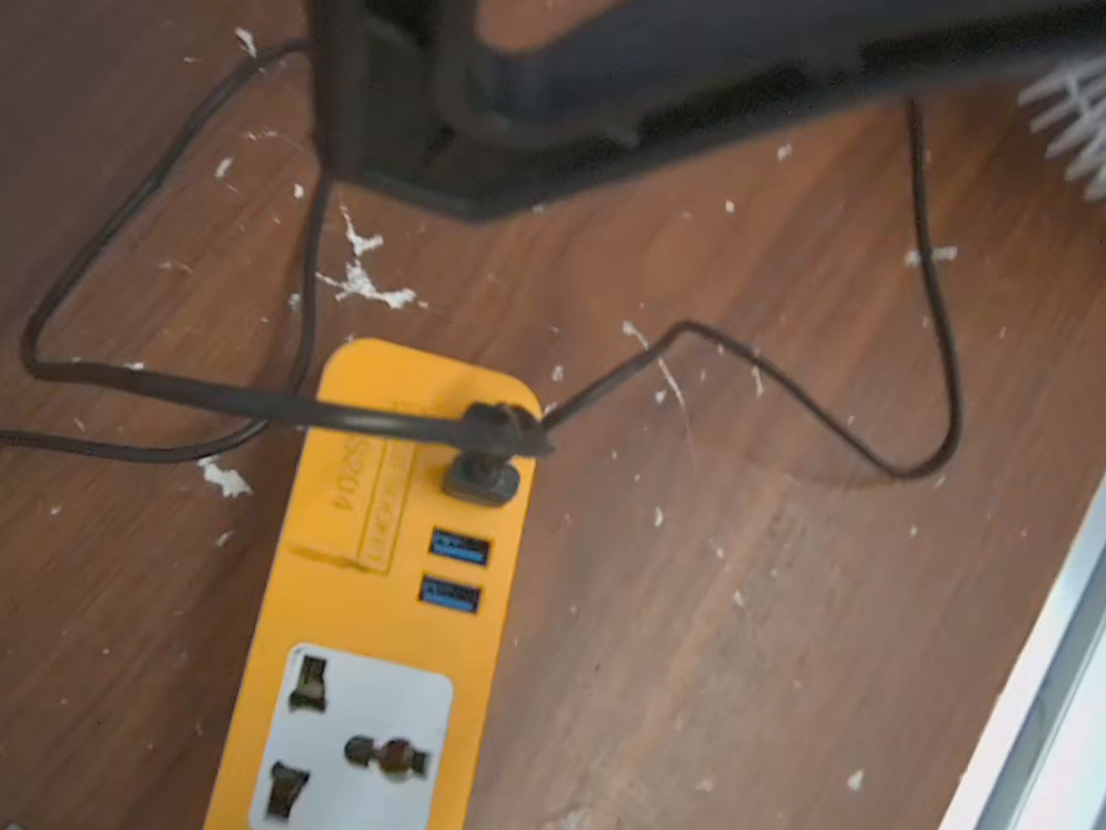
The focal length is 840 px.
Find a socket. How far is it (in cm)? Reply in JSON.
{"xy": [358, 726], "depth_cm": 17.5}
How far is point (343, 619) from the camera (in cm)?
18.1
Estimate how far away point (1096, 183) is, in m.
0.255
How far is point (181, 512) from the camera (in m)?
0.210
